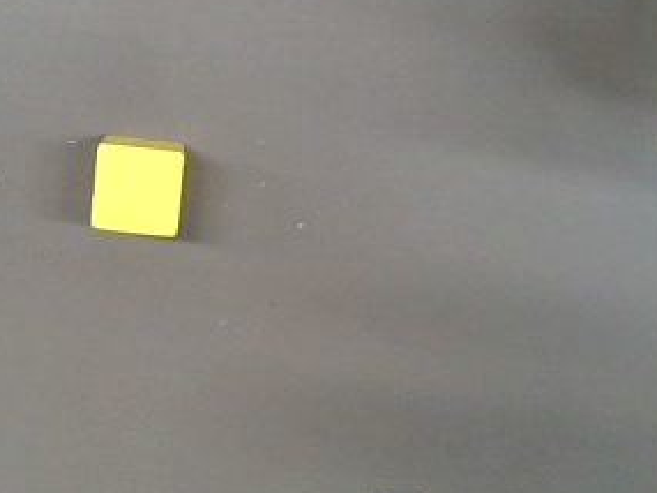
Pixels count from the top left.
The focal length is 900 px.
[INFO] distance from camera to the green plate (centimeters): Green plate not found
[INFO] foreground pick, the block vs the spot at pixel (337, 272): block
